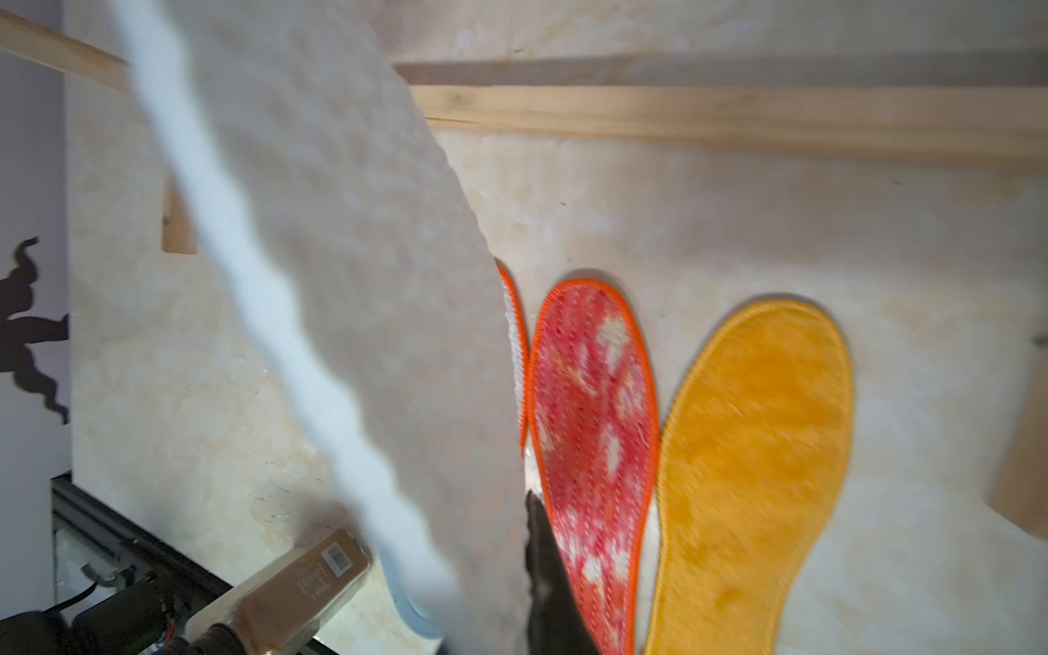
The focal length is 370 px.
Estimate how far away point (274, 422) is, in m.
0.34
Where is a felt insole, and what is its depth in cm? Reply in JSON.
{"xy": [591, 387], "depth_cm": 21.6}
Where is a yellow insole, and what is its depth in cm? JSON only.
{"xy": [758, 428], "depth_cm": 18.5}
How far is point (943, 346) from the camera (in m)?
0.16
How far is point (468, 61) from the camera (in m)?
0.24
